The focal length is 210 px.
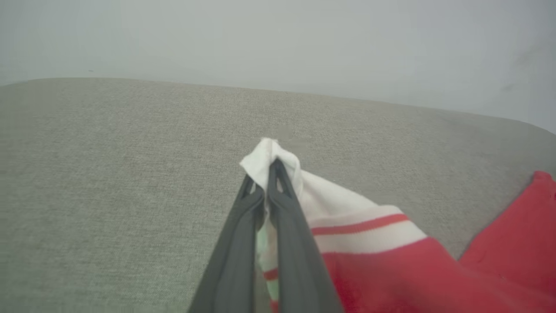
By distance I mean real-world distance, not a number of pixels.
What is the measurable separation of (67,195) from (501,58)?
0.873 metres

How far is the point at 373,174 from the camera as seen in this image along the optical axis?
0.216 m

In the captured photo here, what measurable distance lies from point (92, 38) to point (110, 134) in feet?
1.306

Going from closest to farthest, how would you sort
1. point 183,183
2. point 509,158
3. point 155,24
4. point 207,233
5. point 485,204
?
point 207,233
point 183,183
point 485,204
point 509,158
point 155,24

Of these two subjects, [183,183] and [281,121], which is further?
[281,121]

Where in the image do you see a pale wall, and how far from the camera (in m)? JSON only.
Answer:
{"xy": [278, 34], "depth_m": 0.464}

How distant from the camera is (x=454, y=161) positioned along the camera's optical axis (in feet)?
0.828

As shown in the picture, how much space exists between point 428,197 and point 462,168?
0.087 meters

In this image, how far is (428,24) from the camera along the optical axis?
1.527ft

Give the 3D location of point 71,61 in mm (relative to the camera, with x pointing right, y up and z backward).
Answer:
(-483, 205, -476)

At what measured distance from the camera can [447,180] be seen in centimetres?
22.3

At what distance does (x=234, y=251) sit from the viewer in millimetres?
60

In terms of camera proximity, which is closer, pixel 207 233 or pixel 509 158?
pixel 207 233

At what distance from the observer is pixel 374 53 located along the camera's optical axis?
19.70 inches

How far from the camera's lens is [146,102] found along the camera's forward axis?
0.279 metres

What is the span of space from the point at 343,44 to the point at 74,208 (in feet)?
1.740

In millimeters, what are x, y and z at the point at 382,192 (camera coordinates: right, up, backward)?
(99, -41, -198)

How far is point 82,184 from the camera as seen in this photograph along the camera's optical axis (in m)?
0.166
